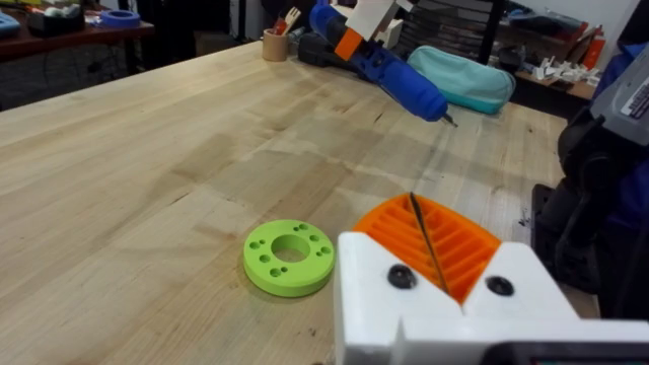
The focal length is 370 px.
Operator: The spot at (385, 57) — depth?
1: 90.4 centimetres
2: 42.1 centimetres
3: 194.1 centimetres
4: 19.6 centimetres
Robot: 2
Operator: Which is farther away in this picture, the spot at (455, 80) or the spot at (138, 183)?
1: the spot at (455, 80)
2: the spot at (138, 183)
Robot: 1
Operator: Answer this for the image: the spot at (487, 138) closer to the camera than the spot at (152, 298)?
1: Yes
2: No
Robot: 2
Operator: Given 300 centimetres, is the spot at (532, 98) nearer the camera than that?
1: No
2: Yes
Robot: 2
Operator: In the actual world, the spot at (152, 298) is how far from the spot at (116, 38)?
1: 121.1 centimetres
2: 432.6 centimetres
3: 228.8 centimetres
4: 817.9 centimetres
Robot: 1
Operator: Tell me the distance from the viewpoint to the spot at (116, 38).
1: 253.7 centimetres
2: 122.0 centimetres
Robot: 2
